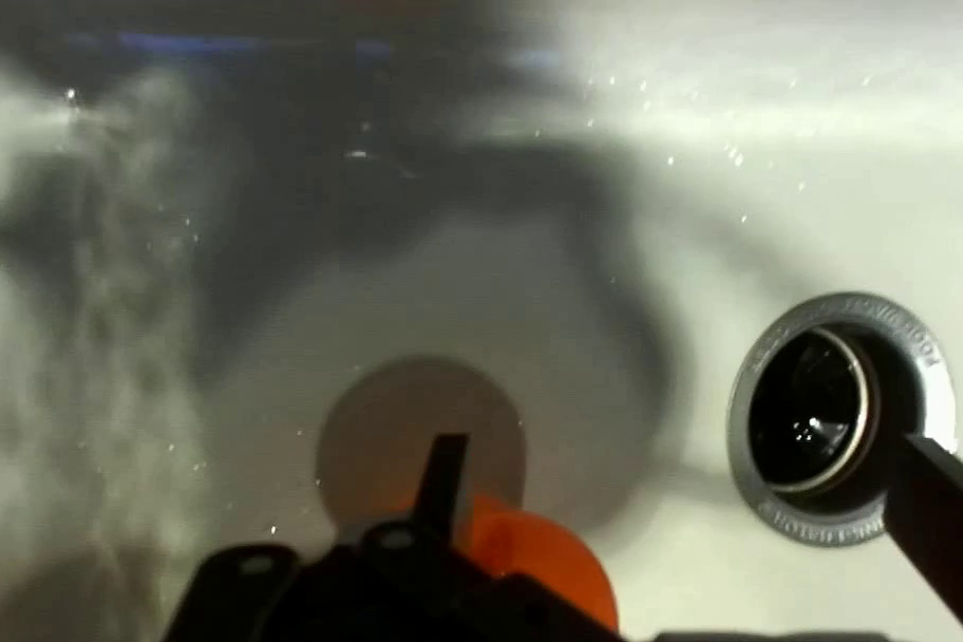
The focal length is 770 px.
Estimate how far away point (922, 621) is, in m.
0.357
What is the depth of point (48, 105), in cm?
24.0
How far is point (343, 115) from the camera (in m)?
0.275
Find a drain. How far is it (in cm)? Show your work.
Pixel: (842, 383)
Edge pixels: (756, 510), (918, 322)
Apparent size = sqrt((918 - 756)**2 + (510 - 322)**2) = 248 px
Real size ~ 11.2 cm
Distance = focal length * real size / apparent size = 770 * 11.2 / 248 = 34.8 cm
